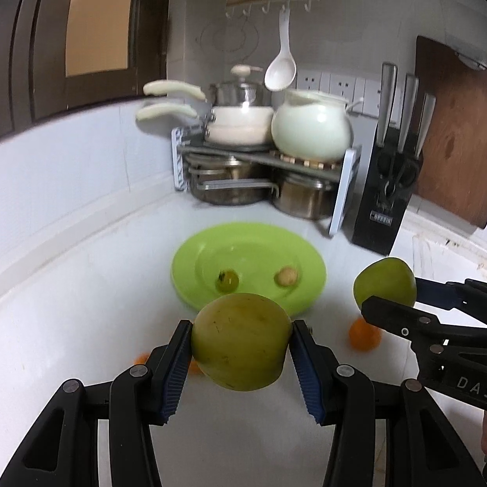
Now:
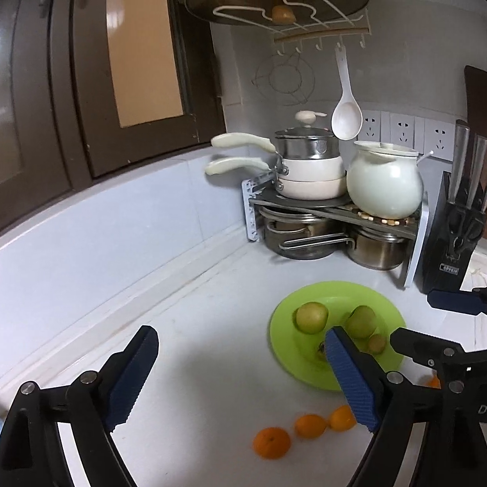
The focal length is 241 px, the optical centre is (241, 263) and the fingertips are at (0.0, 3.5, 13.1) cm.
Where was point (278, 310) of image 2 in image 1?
[187, 245]
